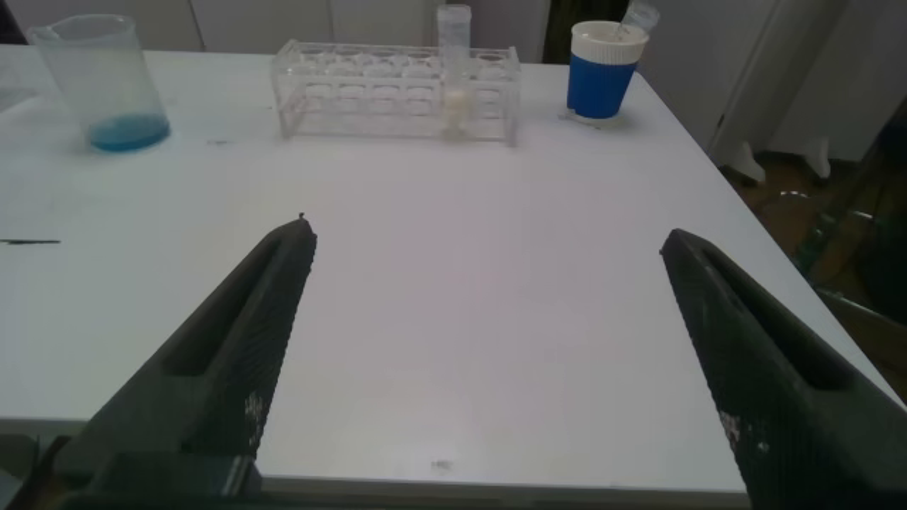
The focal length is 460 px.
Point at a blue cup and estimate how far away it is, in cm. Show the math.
Pixel: (605, 51)
Opposite edges: (570, 69), (632, 75)
Size in pixels = sqrt((632 - 570)^2 + (75 - 69)^2) = 62 px
Physical size: about 6.4 cm
Depth = focal length * physical size / size in pixels = 460 * 6.4 / 62 = 47.5 cm
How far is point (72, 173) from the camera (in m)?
0.412
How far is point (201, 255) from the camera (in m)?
0.333
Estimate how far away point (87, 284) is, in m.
0.309
